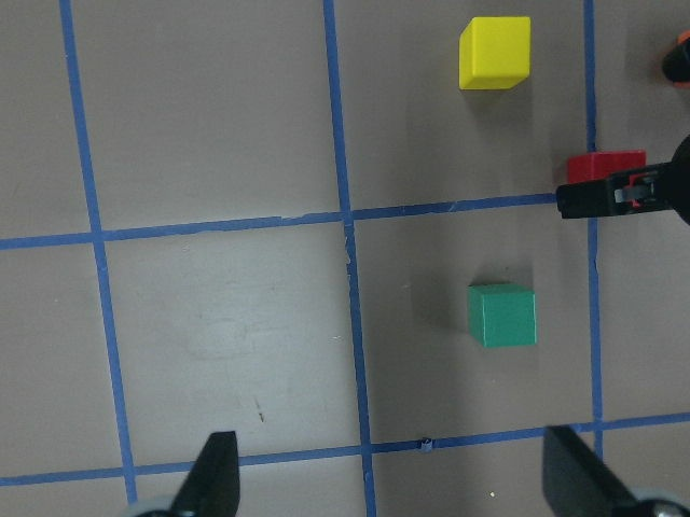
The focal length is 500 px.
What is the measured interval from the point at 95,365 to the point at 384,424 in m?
0.293

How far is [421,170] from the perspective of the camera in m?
0.479

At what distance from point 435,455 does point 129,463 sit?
0.310 metres

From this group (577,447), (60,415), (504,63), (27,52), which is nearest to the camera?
(577,447)

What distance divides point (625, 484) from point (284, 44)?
56.4 cm

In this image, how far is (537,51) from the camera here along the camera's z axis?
470 millimetres

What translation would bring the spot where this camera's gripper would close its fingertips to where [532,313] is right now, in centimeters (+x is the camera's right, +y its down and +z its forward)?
(15.0, -0.8, 28.3)

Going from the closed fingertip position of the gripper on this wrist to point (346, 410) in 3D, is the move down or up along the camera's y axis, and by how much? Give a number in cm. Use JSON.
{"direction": "down", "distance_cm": 9.7}

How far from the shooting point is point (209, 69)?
0.462 meters

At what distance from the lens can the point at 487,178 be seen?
482mm

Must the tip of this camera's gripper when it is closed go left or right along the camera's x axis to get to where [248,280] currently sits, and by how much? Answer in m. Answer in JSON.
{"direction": "left", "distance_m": 0.111}

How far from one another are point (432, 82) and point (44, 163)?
0.373 metres

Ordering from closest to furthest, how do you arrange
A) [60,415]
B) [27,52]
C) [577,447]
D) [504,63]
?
[577,447]
[504,63]
[27,52]
[60,415]

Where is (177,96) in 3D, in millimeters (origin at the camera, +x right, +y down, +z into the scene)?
(-161, -150, 464)

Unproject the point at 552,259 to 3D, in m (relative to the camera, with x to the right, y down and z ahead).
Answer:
(0.200, 0.001, 0.493)

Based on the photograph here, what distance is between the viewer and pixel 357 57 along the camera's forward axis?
465mm

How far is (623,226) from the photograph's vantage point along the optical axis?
49.2 cm

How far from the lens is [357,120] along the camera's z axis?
472mm

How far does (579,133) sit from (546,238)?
0.347ft

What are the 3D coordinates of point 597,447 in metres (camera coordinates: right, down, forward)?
(0.258, 0.198, 0.517)

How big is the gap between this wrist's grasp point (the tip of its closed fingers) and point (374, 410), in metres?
0.358

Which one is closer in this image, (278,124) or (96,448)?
(278,124)

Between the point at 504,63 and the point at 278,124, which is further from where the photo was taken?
the point at 278,124

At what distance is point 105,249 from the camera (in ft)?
1.570

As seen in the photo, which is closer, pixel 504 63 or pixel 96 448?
pixel 504 63

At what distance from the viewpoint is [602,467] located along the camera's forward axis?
12.0cm

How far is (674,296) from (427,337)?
0.253 meters
